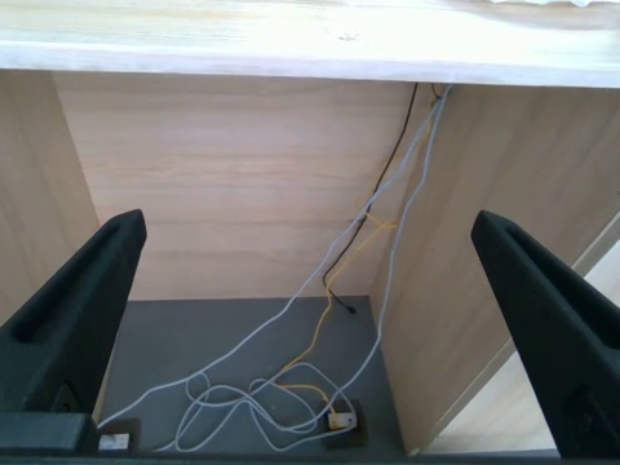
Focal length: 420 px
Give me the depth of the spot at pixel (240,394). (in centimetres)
108.1cm
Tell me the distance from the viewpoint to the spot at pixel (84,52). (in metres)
0.275m
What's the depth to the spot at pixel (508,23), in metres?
0.386m
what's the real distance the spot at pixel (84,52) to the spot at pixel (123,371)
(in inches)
38.9in
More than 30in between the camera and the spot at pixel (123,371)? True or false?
True
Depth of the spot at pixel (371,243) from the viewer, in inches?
45.6in
